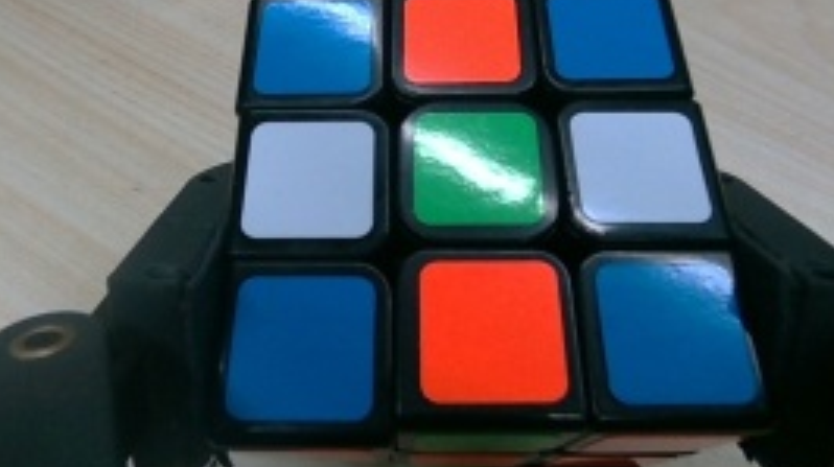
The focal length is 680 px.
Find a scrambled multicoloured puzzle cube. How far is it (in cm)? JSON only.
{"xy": [481, 305], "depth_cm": 6.4}
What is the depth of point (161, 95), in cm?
16.7
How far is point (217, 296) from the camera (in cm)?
6.9
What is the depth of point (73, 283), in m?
0.14
